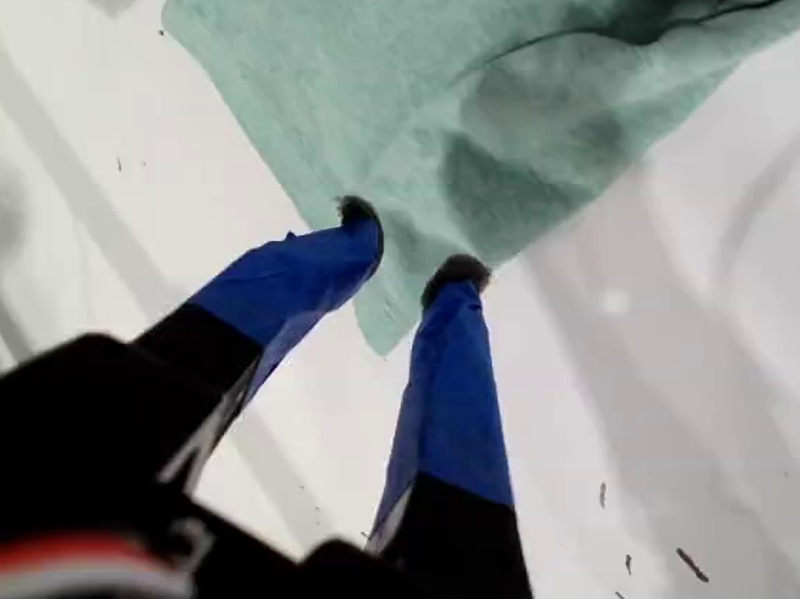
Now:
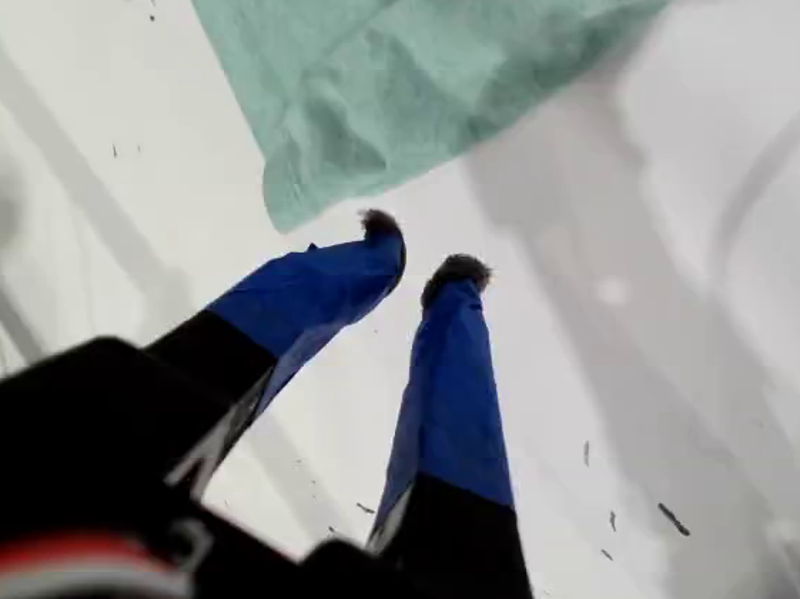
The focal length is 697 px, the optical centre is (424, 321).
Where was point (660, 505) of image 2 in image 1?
[679, 550]
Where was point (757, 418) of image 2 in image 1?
[783, 468]
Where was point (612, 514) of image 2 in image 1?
[628, 556]
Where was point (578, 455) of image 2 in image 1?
[593, 497]
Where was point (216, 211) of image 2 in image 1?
[222, 231]
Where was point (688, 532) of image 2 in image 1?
[706, 579]
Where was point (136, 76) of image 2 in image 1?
[141, 89]
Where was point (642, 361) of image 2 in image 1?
[663, 404]
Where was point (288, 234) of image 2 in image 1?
hidden
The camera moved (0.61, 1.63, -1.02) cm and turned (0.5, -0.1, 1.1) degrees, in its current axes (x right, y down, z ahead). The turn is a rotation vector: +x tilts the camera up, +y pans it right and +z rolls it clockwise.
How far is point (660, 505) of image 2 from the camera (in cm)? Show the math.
Match in image 1: (679, 550)
Lens distortion: small
Without the rotation = (679, 550) rotated by (-0.5, 0.1, -1.1) degrees = (686, 552)
Disparity in y = 552 - 505 = 47 px
Pixels from centre = 552 - 321 = 231 px
Depth = (focal length * move down - pixels from centre * move ahead) / disparity = (697 * 1.63 - 231 * (-1.02)) / 47 = (1136.11 - (-235.62)) / 47 = 1371.73 / 47 = 29.2 cm
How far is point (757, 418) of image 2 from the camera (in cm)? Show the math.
Match in image 1: (783, 468)
Lens distortion: small
Without the rotation = (783, 468) rotated by (-0.5, 0.1, -1.1) degrees = (788, 468)
Disparity in y = 468 - 418 = 50 px
Pixels from centre = 468 - 321 = 147 px
Depth = (focal length * move down - pixels from centre * move ahead) / disparity = (697 * 1.63 - 147 * (-1.02)) / 50 = (1136.11 - (-149.94)) / 50 = 1286.05 / 50 = 25.7 cm
